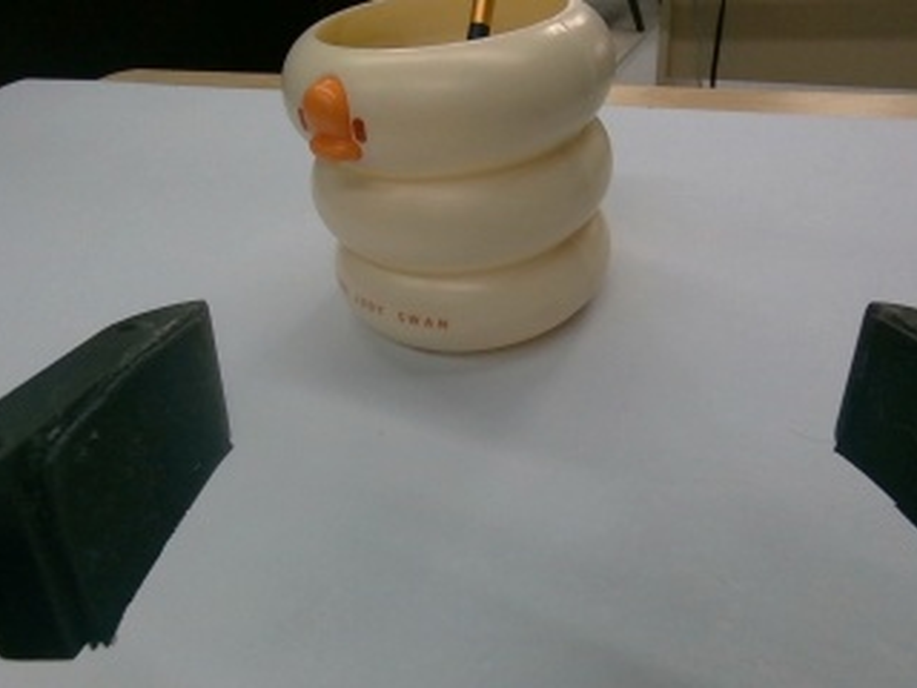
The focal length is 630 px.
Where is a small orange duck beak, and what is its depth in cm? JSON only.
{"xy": [339, 133], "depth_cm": 16.5}
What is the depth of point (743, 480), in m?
0.17
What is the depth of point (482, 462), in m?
0.18
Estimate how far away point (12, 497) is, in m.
0.06
